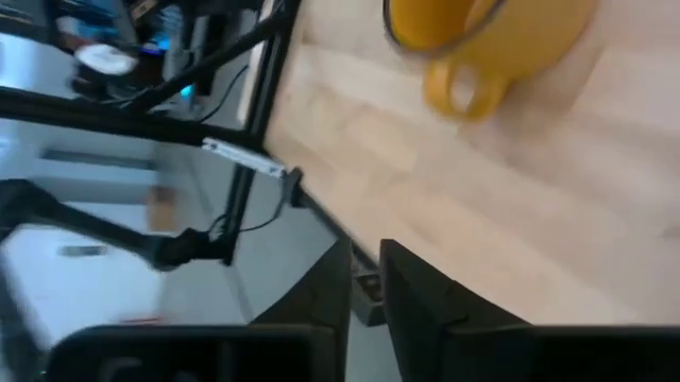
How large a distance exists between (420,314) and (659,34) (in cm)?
23.7

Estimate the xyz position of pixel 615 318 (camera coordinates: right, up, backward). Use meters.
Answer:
(0.164, -0.074, -0.200)

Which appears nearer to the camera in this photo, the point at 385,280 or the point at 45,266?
the point at 385,280

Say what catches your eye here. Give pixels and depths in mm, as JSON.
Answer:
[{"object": "amber mug", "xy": [499, 31], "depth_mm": 200}]

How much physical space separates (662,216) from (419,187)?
178mm

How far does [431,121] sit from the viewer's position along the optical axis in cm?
32.5

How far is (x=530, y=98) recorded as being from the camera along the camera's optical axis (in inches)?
9.86

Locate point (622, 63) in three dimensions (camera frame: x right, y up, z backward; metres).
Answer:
(0.174, 0.079, -0.208)

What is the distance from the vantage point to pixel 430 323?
0.066m

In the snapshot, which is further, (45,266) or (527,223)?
(45,266)

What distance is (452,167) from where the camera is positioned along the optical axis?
0.996 ft

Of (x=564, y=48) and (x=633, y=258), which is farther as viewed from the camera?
(x=564, y=48)

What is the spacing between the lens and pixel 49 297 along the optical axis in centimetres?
438.0

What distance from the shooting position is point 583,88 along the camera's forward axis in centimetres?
22.3

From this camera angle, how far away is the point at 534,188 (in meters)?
0.243

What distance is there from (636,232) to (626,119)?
6.7 cm

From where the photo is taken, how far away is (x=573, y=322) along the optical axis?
0.217 m

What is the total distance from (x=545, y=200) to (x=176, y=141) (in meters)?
0.544
